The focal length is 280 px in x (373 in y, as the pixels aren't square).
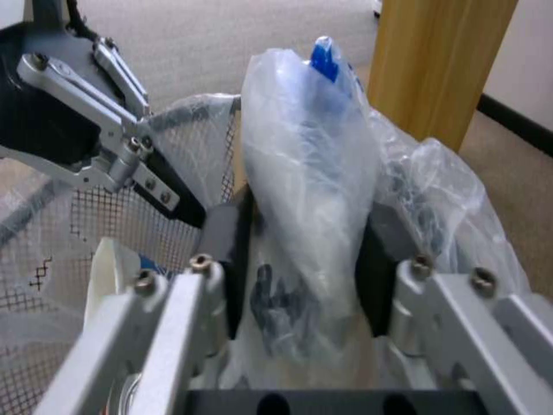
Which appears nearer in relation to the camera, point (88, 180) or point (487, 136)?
point (88, 180)

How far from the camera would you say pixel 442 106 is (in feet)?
2.350

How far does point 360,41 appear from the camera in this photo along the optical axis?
139.0cm

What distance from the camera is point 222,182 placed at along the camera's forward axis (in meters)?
0.157

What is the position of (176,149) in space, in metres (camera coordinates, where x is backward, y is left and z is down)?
(-0.151, 0.054, -0.024)

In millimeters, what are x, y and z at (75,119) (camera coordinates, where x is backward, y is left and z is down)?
(-126, 91, -30)

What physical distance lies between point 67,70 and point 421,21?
631 mm

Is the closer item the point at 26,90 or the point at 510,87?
the point at 26,90

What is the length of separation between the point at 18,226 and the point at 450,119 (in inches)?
34.72

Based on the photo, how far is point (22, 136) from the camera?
0.390ft

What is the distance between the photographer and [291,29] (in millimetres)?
1484

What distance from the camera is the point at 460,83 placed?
705 mm

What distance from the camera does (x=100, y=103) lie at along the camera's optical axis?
0.131 metres

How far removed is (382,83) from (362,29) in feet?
3.515

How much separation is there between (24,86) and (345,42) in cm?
146.4

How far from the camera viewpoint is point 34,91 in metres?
0.116

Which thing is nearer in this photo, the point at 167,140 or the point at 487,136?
the point at 167,140
